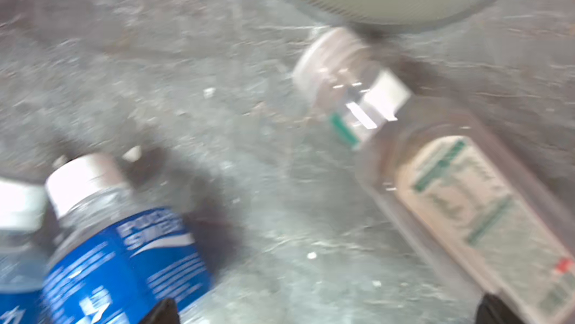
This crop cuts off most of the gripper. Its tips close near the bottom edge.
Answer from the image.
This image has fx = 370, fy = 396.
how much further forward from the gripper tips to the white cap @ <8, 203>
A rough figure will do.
Approx. 0.09 m.
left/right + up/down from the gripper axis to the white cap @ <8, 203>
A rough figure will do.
You'd move 0.16 m to the left and 0.04 m down.
